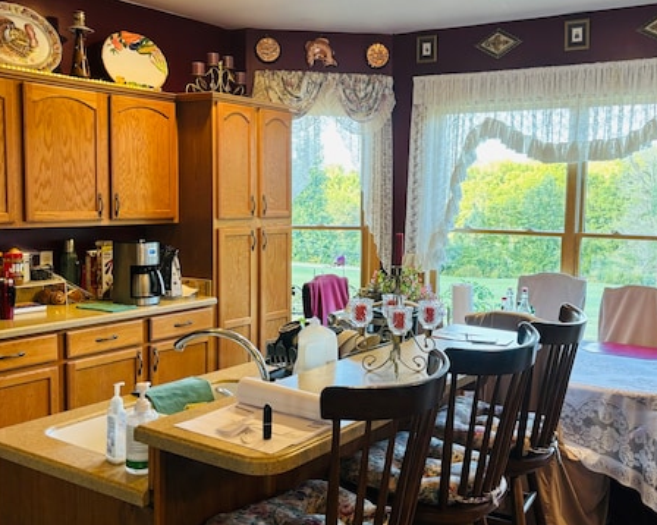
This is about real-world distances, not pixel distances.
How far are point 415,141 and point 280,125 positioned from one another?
3.19ft

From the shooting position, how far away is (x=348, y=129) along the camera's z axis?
5.22m

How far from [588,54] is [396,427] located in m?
3.66

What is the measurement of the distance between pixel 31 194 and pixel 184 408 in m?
1.97

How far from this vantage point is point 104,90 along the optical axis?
3.98m

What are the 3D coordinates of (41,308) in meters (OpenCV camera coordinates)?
(-1.42, 0.23, 3.68)

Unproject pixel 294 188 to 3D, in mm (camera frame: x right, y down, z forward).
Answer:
(-242, -520, 5206)

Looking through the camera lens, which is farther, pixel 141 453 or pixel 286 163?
pixel 286 163

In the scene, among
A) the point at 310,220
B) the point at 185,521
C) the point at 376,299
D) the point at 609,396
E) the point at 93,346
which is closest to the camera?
the point at 185,521

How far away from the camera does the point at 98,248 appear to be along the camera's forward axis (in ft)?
13.9

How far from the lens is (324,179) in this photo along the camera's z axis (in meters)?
5.33

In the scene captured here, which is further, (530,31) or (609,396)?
(530,31)

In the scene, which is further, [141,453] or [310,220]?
[310,220]

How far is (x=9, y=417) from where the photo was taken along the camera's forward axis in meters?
3.30

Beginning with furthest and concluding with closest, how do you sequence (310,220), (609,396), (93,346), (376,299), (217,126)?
(310,220)
(217,126)
(93,346)
(609,396)
(376,299)

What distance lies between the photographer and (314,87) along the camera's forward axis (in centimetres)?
508

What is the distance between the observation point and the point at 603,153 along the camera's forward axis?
178 inches

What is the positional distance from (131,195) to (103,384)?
3.56 ft

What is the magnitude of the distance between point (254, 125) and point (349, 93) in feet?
2.84

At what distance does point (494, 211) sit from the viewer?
5020 mm

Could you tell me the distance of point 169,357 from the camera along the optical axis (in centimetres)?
411

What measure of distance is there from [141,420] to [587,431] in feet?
6.56

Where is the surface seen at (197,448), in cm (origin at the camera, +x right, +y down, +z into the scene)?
(-28, 40, 161)
